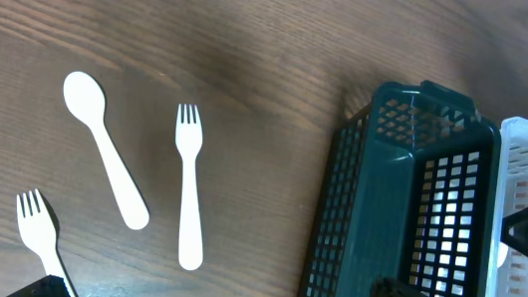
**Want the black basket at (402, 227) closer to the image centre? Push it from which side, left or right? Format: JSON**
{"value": "right"}

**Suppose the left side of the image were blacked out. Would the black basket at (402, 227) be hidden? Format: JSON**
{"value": "no"}

